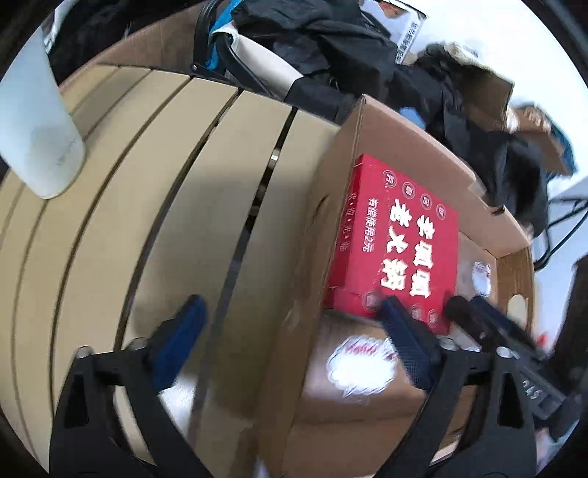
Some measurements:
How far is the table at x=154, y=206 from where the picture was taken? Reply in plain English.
12.7 centimeters or so.

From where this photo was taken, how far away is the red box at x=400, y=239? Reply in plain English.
Its depth is about 12.9 centimeters.

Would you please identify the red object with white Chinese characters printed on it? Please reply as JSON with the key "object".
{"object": "box"}

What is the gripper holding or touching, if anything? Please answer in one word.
Nothing

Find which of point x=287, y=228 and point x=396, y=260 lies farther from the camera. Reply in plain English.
Point x=287, y=228 is the more distant one.

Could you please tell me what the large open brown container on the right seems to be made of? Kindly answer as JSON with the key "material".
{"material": "cardboard"}

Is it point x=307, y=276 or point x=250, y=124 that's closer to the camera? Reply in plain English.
Closer: point x=307, y=276

